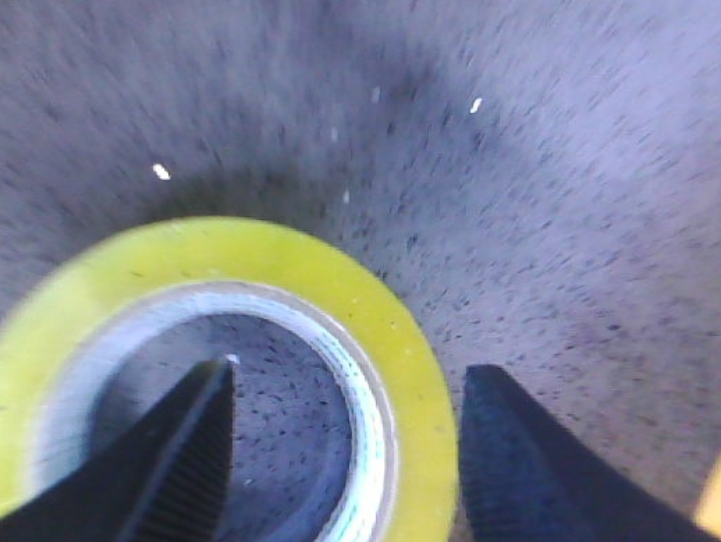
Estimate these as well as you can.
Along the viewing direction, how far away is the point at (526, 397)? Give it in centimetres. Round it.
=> Approx. 10 centimeters
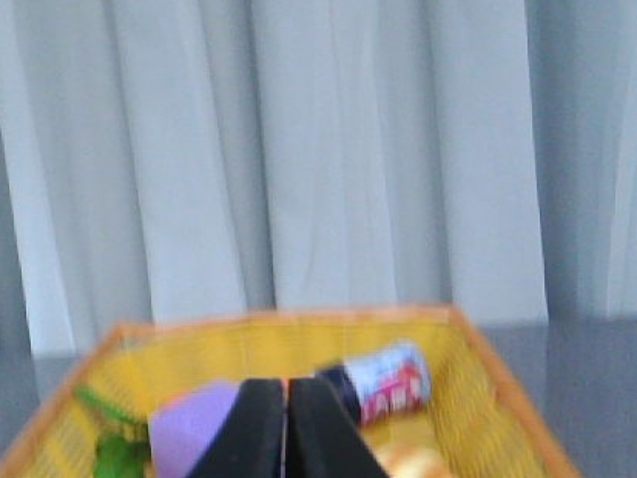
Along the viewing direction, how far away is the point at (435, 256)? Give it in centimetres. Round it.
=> Approx. 80 centimeters
